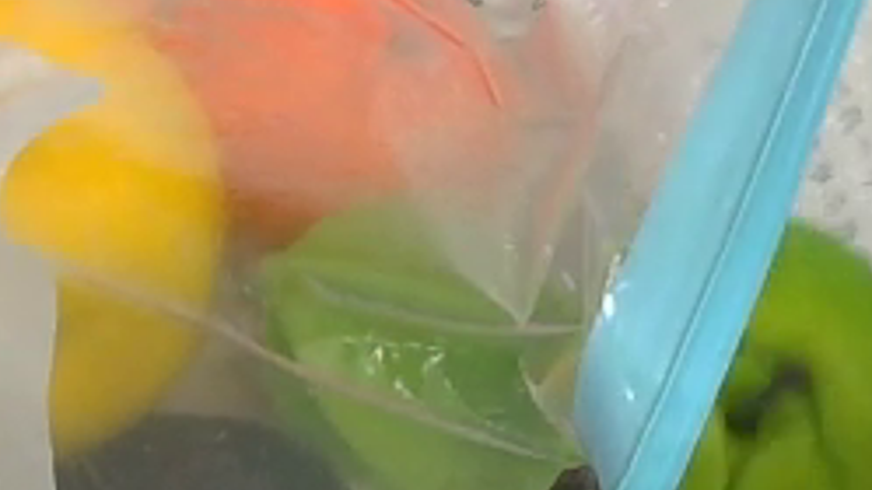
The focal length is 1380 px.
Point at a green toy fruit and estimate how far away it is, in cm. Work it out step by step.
Position in the image: (421, 372)
Endpoints: (353, 471), (465, 281)
Size in the image = sqrt((465 - 353)^2 + (471 - 281)^2) = 221 px
Physical size: about 3.9 cm
Depth = focal length * physical size / size in the image = 1380 * 3.9 / 221 = 24.4 cm
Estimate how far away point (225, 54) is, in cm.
25.1
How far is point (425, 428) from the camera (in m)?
0.235
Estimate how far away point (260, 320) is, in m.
0.235
